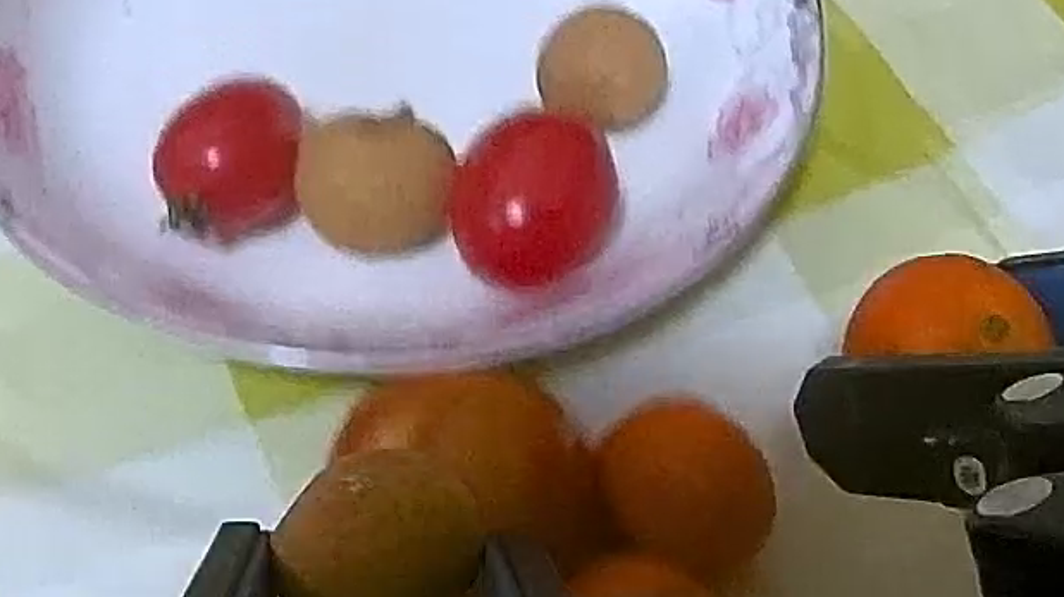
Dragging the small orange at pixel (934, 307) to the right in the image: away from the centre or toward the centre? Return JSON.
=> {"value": "away from the centre"}
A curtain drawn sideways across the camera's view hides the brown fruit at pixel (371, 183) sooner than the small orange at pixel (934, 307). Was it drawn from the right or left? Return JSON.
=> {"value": "left"}
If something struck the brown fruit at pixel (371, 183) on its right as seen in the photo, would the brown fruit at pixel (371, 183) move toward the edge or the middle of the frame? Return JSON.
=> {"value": "the edge"}
